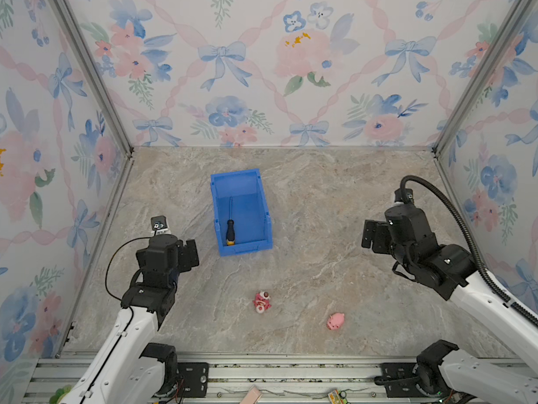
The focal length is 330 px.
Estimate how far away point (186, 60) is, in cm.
98.7
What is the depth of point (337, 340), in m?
0.816
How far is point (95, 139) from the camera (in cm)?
105.9
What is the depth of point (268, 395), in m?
0.741
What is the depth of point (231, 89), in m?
1.068
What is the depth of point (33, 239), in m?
0.747
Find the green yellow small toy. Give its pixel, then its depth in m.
(337, 397), 0.712 m
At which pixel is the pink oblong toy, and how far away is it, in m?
(252, 398), 0.711 m
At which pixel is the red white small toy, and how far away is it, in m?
(262, 302), 0.829 m
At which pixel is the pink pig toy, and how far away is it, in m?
(335, 321), 0.823 m
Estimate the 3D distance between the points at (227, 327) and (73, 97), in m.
0.764
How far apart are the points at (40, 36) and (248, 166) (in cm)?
68.6
